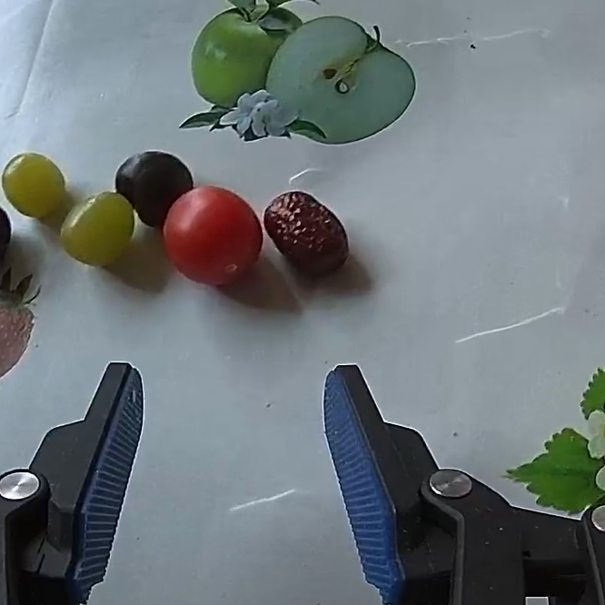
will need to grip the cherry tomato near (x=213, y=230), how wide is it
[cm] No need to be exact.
3

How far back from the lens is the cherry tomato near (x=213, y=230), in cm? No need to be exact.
17

